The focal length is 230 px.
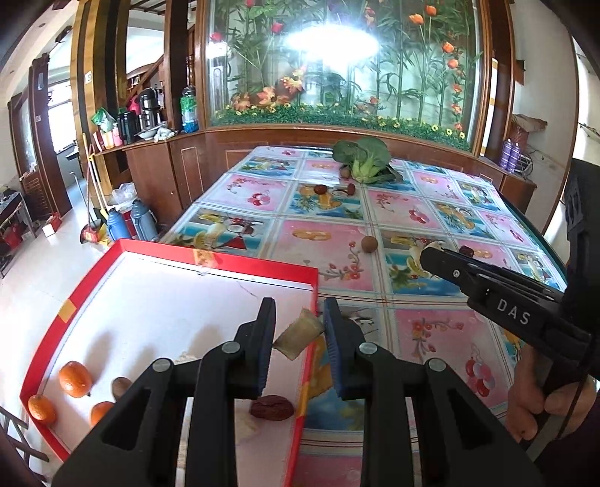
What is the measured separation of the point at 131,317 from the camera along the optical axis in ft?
0.589

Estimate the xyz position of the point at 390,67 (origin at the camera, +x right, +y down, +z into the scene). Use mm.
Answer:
(541, -1047, 956)

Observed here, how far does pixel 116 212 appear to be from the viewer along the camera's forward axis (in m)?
1.197

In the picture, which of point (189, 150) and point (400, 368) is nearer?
point (400, 368)

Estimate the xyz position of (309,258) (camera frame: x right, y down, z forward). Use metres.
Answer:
(0.015, 0.014, 0.282)

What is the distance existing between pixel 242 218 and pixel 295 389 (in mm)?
262

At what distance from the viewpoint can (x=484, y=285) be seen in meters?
0.080

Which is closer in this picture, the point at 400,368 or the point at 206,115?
the point at 400,368

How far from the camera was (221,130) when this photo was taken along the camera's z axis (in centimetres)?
120.3

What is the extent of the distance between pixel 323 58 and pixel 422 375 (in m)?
1.441

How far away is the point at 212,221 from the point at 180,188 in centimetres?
124.8

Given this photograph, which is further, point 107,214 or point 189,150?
point 107,214

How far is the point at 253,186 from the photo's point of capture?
0.434 metres

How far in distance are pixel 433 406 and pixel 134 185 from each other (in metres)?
1.819

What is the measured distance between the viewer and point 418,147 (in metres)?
1.137

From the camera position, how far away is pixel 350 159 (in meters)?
0.461

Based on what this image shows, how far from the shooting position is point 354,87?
1.072m
